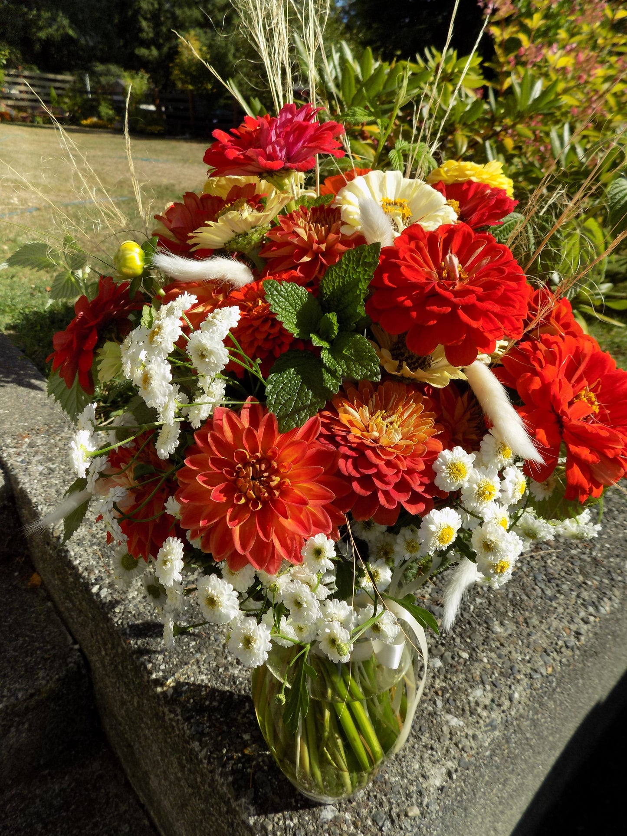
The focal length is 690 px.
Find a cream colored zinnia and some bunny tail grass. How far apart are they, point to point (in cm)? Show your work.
Cream colored zinnia: pixel (394, 201), depth ~ 41.6 cm
Bunny tail grass: pixel (501, 411), depth ~ 34.9 cm
Offset across the image ~ 13.5 cm
Depth offset = 41.6 - 34.9 = 6.7 cm
Straight-line distance = sqrt(offset across the image**2 + depth offset**2) = sqrt(13.5**2 + 6.7**2) = 15.1 cm
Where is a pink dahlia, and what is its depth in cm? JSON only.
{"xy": [273, 143], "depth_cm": 40.9}
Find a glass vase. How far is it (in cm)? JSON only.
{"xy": [337, 717], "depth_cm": 47.4}
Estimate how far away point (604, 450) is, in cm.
35.7
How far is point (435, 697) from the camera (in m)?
0.640
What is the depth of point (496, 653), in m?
0.693
